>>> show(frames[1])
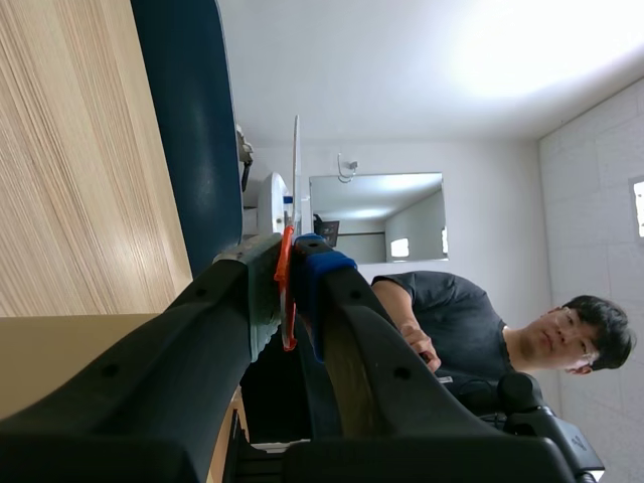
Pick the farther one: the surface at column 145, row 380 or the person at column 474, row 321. The more distant is the person at column 474, row 321.
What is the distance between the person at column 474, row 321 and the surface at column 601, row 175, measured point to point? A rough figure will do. They're about 6 feet apart.
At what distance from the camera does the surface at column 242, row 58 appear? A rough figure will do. Maybe 6 feet.
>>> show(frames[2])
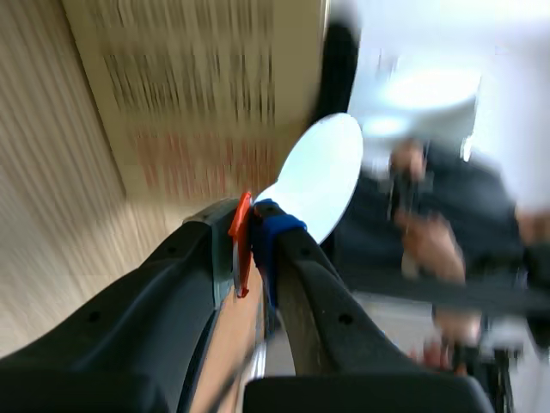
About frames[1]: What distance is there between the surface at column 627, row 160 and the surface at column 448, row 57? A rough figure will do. They're about 4 feet apart.
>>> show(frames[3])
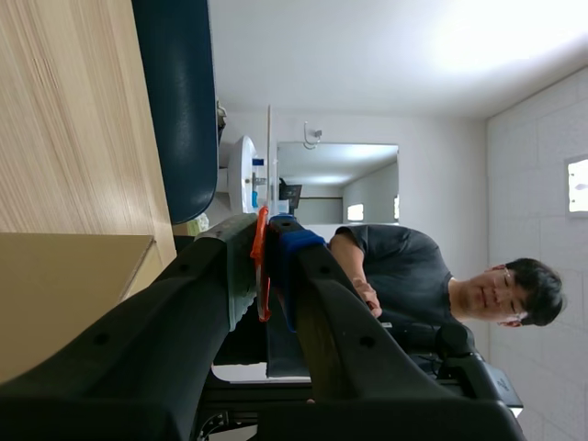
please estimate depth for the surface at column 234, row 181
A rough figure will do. Depth: 8 feet.
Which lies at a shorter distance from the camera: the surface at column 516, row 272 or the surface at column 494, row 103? It looks like the surface at column 516, row 272 is nearer.
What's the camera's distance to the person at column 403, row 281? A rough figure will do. Looks like 4 feet.
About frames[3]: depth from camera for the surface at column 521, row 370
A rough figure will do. I'd estimate 8 feet.
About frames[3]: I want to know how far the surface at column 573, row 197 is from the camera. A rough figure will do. About 7 feet.
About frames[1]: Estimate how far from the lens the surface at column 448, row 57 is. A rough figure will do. Roughly 6 feet from the viewpoint.
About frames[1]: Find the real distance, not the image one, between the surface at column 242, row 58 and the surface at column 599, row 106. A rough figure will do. It's about 7 feet.
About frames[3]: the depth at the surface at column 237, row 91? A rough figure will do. It's about 8 feet away.
